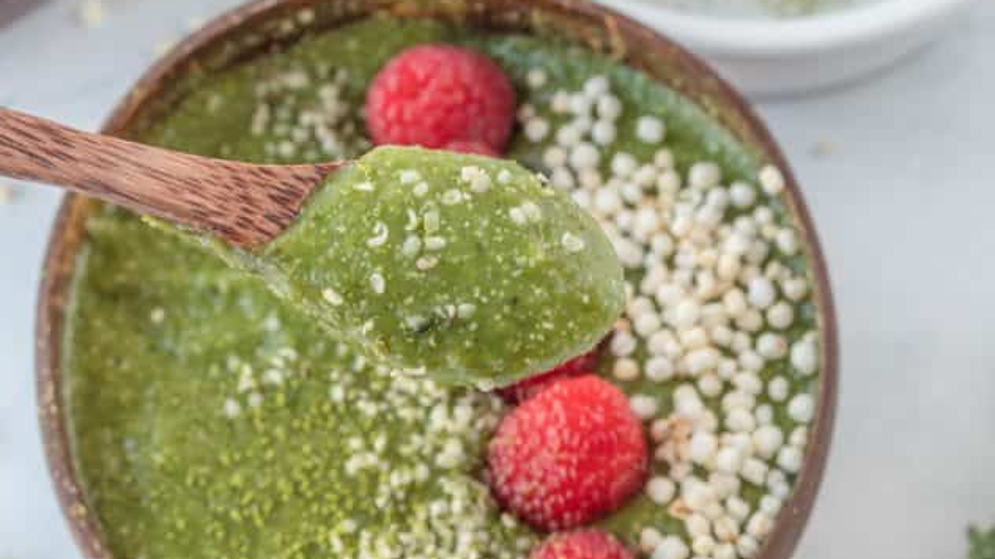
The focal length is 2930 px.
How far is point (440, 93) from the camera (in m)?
0.449
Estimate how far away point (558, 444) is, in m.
0.420
